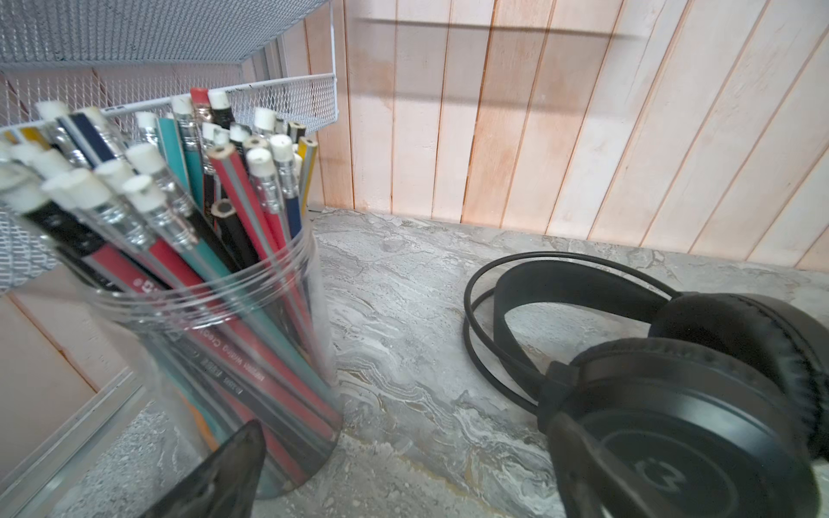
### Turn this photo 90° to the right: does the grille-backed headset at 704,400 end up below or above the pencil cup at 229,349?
Below

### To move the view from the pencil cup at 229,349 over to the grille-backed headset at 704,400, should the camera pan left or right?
Right

